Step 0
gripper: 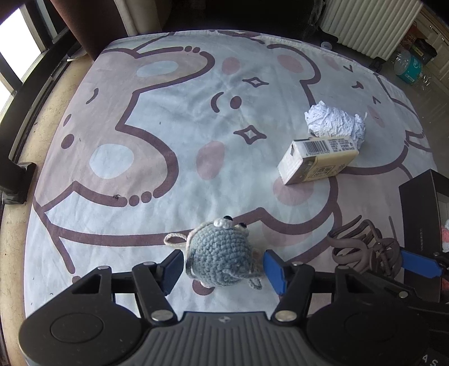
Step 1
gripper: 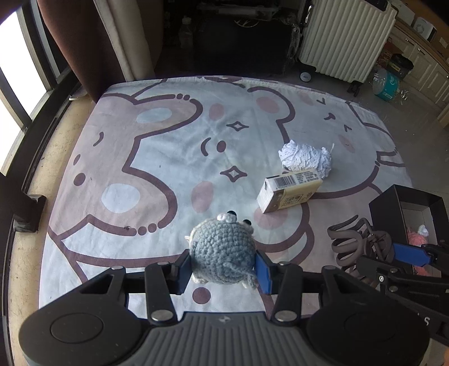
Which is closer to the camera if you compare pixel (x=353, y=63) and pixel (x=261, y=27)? Pixel (x=261, y=27), by the look of it.
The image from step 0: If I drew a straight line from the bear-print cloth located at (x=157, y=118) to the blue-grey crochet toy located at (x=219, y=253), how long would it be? It comes to 0.189 m.
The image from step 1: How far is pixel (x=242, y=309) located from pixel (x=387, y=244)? Just about 0.178 m.
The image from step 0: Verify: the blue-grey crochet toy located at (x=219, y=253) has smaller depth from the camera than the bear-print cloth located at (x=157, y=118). yes
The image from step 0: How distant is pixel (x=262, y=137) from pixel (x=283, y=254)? Around 0.132 m, point to point.
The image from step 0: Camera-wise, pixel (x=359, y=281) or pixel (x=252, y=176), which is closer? Pixel (x=359, y=281), it seems.
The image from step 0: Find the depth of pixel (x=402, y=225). About 0.217 m from the camera.
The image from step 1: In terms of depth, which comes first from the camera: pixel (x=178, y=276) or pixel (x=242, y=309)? Pixel (x=178, y=276) is in front.
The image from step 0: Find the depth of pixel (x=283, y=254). Roughly 0.199 m from the viewpoint.
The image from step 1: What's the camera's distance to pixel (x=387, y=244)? Maybe 0.163 m.
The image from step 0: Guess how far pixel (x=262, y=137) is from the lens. 0.232 m, roughly.
